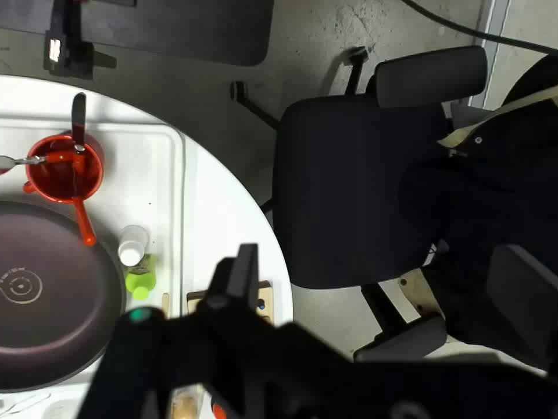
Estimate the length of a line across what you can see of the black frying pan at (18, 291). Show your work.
Real size ≈ 28.4 cm
Opposite edges: (22, 202), (22, 390)
Size in pixels = 390 - 202 = 188 px
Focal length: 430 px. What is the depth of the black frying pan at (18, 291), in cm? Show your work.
Distance from the camera = focal length × real size / size in pixels = 430 × 28.4 / 188 = 65.0 cm
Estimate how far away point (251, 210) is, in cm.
71.6
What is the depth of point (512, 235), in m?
0.82
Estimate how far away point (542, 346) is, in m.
0.13
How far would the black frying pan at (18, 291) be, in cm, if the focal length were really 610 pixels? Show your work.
Distance from the camera = focal length × real size / size in pixels = 610 × 28.4 / 188 = 92.1 cm
